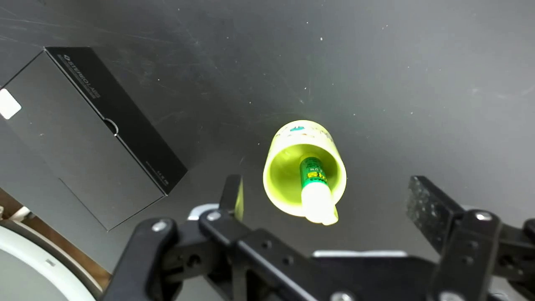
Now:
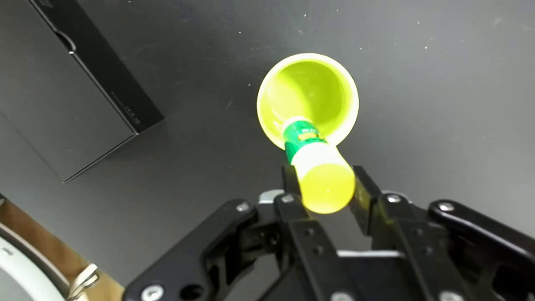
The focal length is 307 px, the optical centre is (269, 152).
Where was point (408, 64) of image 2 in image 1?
[397, 126]
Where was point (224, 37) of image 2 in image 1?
[237, 106]
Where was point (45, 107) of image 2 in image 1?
[94, 175]
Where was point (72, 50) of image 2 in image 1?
[116, 132]
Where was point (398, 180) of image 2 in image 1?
[391, 223]
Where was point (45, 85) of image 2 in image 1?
[95, 159]
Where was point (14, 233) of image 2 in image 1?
[55, 245]
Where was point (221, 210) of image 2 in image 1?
on the gripper
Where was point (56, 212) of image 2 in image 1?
[98, 245]
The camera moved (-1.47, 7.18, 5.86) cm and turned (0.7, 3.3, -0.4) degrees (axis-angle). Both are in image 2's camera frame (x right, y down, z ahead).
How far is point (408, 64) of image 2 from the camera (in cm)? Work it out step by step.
In image 1: (397, 126)
Lens distortion: small
Corrected for the turn = (397, 126) rotated by (-0.7, -3.3, 0.4) degrees = (377, 131)
Shift in y = 131 − 64 = 67 px
Pixels from centre = 131 − 152 = -21 px
Depth = (focal length × move down − pixels from centre × move ahead) ÷ shift = (307 × 7.18 − (-21) × 5.86) ÷ 67 = (2204.26 − (-123.06)) ÷ 67 = 2327.32 ÷ 67 = 34.7 cm
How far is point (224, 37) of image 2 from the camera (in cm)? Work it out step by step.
In image 1: (237, 106)
Lens distortion: small
Corrected for the turn = (237, 106) rotated by (-0.7, -3.3, 0.4) degrees = (219, 109)
Shift in y = 109 − 37 = 72 px
Pixels from centre = 109 − 152 = -43 px
Depth = (focal length × move down − pixels from centre × move ahead) ÷ shift = (307 × 7.18 − (-43) × 5.86) ÷ 72 = (2204.26 − (-251.98)) ÷ 72 = 2456.24 ÷ 72 = 34.1 cm
